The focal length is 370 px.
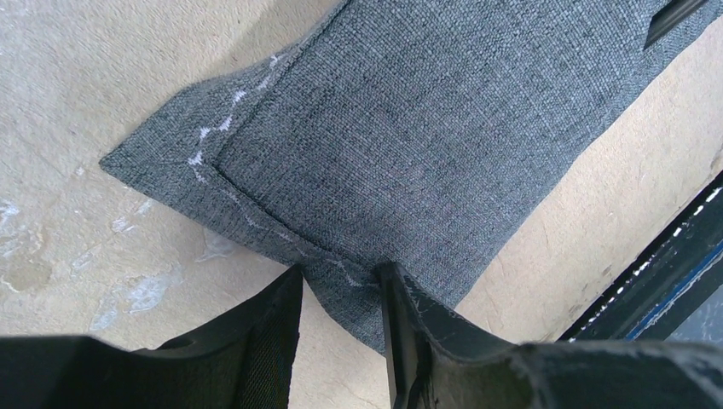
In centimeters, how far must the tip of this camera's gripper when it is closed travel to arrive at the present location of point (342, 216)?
2.3

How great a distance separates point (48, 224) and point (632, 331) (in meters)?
0.379

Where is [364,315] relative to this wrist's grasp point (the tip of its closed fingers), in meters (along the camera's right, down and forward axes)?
(0.007, 0.022, 0.011)

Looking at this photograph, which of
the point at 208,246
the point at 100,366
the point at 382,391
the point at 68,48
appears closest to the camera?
the point at 100,366

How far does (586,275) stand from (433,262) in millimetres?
152

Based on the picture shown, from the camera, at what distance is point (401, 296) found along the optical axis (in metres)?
0.108

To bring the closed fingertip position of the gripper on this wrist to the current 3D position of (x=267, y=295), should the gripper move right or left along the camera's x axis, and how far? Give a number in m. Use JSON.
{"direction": "left", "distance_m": 0.022}

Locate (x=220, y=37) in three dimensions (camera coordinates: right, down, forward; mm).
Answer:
(-46, -54, 115)

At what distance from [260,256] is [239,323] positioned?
2.69 inches

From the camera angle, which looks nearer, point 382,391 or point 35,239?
point 35,239

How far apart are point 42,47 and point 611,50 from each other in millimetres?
190

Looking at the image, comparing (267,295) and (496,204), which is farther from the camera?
(496,204)

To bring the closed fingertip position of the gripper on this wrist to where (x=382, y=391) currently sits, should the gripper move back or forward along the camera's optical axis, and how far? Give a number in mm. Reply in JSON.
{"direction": "forward", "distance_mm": 74}

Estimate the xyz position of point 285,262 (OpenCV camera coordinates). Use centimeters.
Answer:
(-3.3, 2.2, 14.9)

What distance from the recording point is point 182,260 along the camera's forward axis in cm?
14.2

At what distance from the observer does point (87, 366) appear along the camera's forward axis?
0.037 m

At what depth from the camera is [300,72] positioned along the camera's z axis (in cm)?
11.5

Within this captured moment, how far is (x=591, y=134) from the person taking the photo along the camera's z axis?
15.8 cm

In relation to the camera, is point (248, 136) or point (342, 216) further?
point (342, 216)

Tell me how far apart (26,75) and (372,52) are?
10.0cm

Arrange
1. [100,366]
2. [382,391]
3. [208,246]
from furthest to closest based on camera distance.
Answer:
[382,391] > [208,246] > [100,366]

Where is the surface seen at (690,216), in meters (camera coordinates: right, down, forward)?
(0.233, 0.006, 0.261)

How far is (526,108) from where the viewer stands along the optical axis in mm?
142

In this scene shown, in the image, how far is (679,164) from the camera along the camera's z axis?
9.15 inches

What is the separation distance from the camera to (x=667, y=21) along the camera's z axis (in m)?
0.143

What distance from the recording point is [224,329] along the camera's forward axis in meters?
0.082
